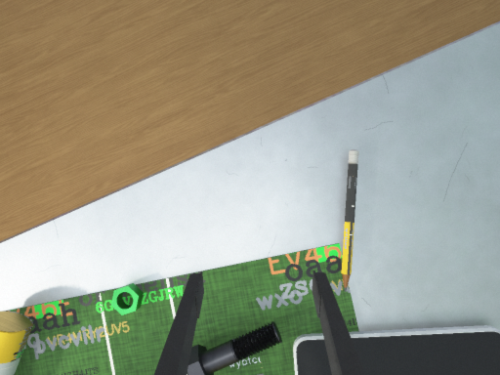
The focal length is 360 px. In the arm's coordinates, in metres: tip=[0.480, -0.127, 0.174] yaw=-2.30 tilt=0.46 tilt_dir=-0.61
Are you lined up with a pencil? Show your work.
Pencil: pixel (350, 216)
Where the gripper would land: (267, 244)
Gap right in the image ≈ 0.061 m
Gap up in the image ≈ 0.021 m
Image right, in the arm's axes = (cos(yaw), sin(yaw)) = (cos(-2.30), sin(-2.30)) = (-0.666, -0.746)
Image up, in the arm's axes = (-sin(yaw), cos(yaw)) = (0.746, -0.666)
Move = gap right · image right + gap up · image up = 0.061 · (-0.666, -0.746) + 0.021 · (0.746, -0.666) = (-0.025, -0.059) m
Goal = tip + move = (0.480, -0.127) + (-0.025, -0.059) = (0.455, -0.186) m
Distance to move = √((-0.025)² + (-0.059)²) = 0.064 m
Lined up (within 0.02 m)? 0.064 ≥ 0.02, so no
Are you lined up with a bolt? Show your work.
Bolt: pixel (232, 351)
Where the gripper would land: (267, 244)
Gap right in the image ≈ -0.024 m
Gap up in the image ≈ -0.072 m
Image right, in the arm's axes = (cos(yaw), sin(yaw)) = (cos(-2.30), sin(-2.30)) = (-0.666, -0.746)
Image up, in the arm's axes = (-sin(yaw), cos(yaw)) = (0.746, -0.666)
Move = gap right · image right + gap up · image up = -0.024 · (-0.666, -0.746) + (-0.072) · (0.746, -0.666) = (-0.038, 0.066) m
Goal = tip + move = (0.480, -0.127) + (-0.038, 0.066) = (0.442, -0.061) m
Distance to move = √((-0.038)² + 0.066²) = 0.076 m
Lined up (within 0.02 m)? 0.076 ≥ 0.02, so no
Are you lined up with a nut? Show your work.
Nut: pixel (119, 302)
Where the gripper would land: (267, 244)
Gap right in the image ≈ -0.112 m
Gap up in the image ≈ -0.043 m
Image right, in the arm's axes = (cos(yaw), sin(yaw)) = (cos(-2.30), sin(-2.30)) = (-0.666, -0.746)
Image up, in the arm's axes = (-sin(yaw), cos(yaw)) = (0.746, -0.666)
Move = gap right · image right + gap up · image up = -0.112 · (-0.666, -0.746) + (-0.043) · (0.746, -0.666) = (0.043, 0.112) m
Goal = tip + move = (0.480, -0.127) + (0.043, 0.112) = (0.523, -0.015) m
Distance to move = √(0.043² + 0.112²) = 0.120 m
Lined up (within 0.02 m)? 0.120 ≥ 0.02, so no
